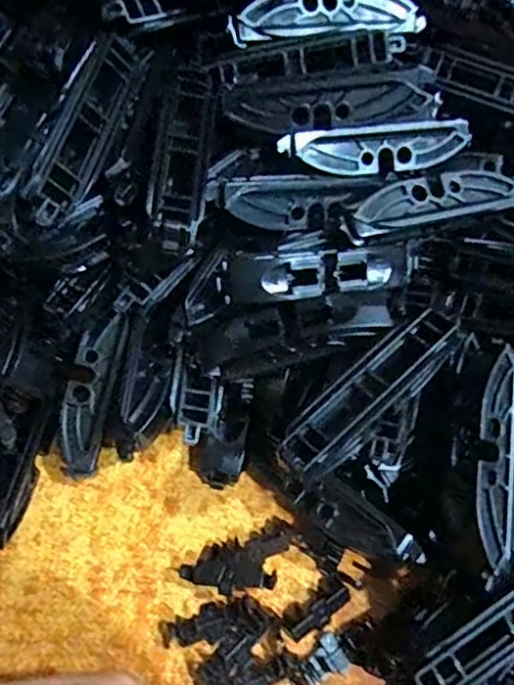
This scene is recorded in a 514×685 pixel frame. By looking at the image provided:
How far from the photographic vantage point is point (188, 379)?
0.23 m

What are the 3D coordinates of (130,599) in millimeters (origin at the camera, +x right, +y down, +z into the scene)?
(-48, 97, 221)

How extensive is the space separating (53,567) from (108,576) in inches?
0.86

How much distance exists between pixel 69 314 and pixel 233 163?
91mm

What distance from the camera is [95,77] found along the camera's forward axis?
8.40 inches

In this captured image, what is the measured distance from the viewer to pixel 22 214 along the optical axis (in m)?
0.21

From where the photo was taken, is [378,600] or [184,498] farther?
[184,498]

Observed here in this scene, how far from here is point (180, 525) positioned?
0.773ft

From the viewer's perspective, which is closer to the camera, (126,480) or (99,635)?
(99,635)

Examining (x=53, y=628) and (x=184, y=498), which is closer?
(x=53, y=628)

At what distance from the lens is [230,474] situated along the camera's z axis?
9.41 inches

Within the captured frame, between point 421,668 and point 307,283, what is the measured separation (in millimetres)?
133

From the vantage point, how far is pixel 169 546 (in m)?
0.23

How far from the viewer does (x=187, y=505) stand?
0.788 ft

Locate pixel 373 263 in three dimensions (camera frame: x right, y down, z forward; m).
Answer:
(0.045, -0.030, 0.223)

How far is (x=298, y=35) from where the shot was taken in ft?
0.78

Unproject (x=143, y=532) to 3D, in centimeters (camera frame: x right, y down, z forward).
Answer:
(-4.5, 7.6, 23.4)

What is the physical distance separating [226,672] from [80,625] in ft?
0.19

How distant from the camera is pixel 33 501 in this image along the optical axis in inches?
9.48

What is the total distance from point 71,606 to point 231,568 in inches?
2.44

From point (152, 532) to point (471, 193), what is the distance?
185 millimetres
